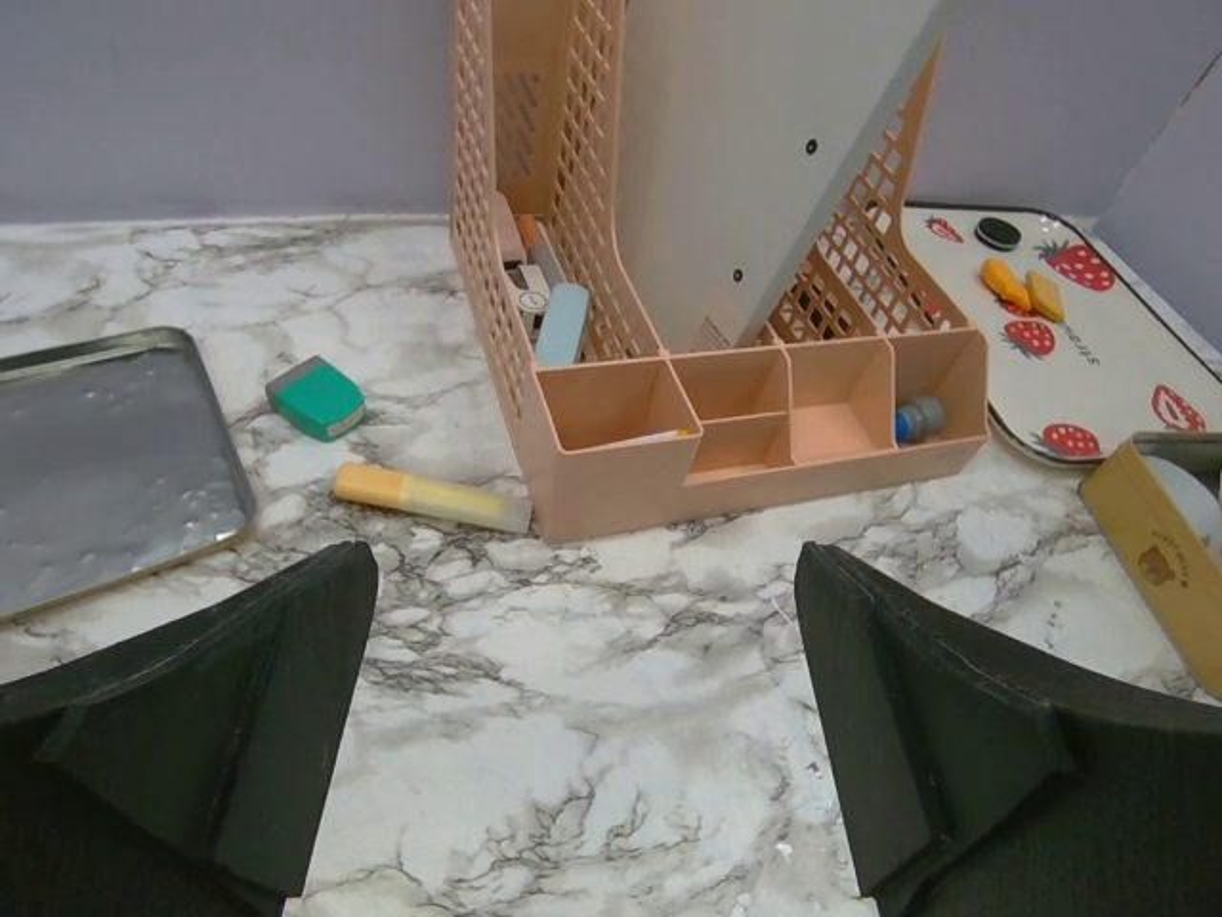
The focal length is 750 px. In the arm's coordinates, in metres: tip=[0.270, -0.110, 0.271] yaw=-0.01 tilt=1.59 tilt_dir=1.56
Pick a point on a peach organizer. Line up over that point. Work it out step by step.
Peach organizer: pixel (766, 411)
Spot straight below the gripper: (504, 875)
Error right in the picture ~ 0.145 m
Error up in the picture ~ 0.273 m
Picture right, in the arm's axes = (cos(yaw), sin(yaw)) = (cos(-0.01), sin(-0.01)) = (1.000, -0.010)
Picture up, in the arm's axes = (-sin(yaw), cos(yaw)) = (0.010, 1.000)
Move = error right * picture right + error up * picture up = 0.145 * (1.000, -0.010) + 0.273 * (0.010, 1.000) = (0.148, 0.272) m
Goal = tip + move = (0.270, -0.110) + (0.148, 0.272) = (0.418, 0.162) m
Distance to move = sqrt(0.148**2 + 0.272**2) = 0.310 m
Lined up to begin with (within 0.02 m)? 0.310 >= 0.02, so no
